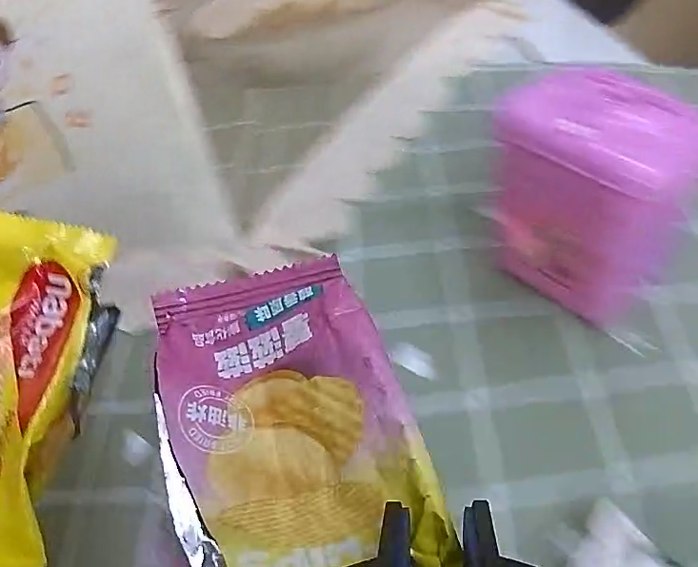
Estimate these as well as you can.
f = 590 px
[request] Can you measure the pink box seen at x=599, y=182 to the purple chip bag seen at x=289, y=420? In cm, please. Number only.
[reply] 14.6
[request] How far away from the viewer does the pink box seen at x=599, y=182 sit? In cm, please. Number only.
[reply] 20.8
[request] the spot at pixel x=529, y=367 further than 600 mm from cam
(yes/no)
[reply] no
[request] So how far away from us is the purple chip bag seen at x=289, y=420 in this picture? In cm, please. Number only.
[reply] 14.4
